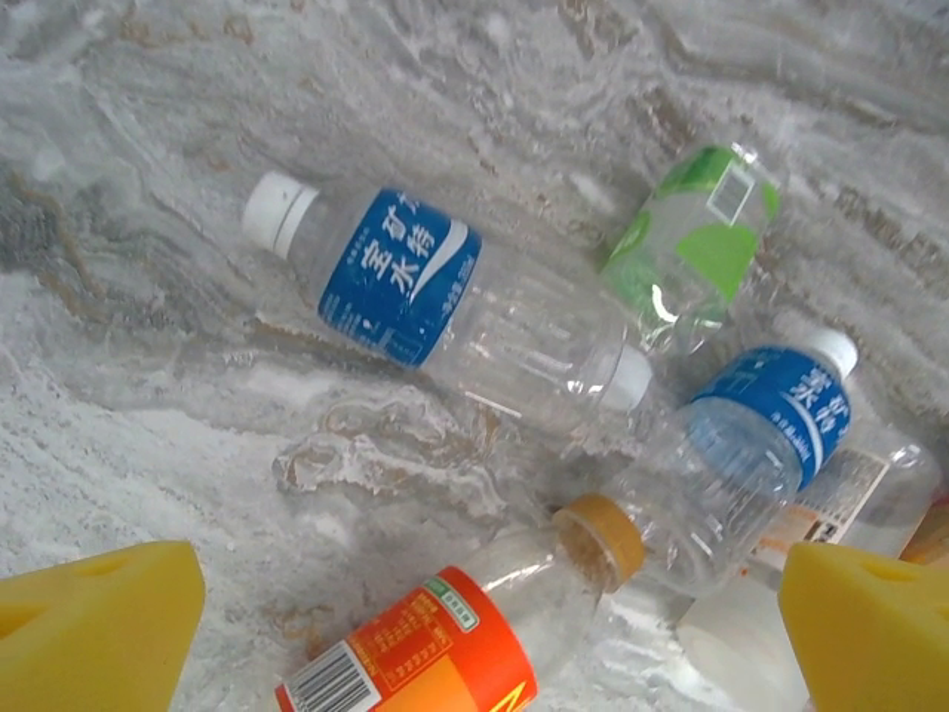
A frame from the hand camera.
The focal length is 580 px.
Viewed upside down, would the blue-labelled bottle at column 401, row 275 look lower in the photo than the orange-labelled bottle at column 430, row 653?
Yes

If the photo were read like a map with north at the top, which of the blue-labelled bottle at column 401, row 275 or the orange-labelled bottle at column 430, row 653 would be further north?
The blue-labelled bottle

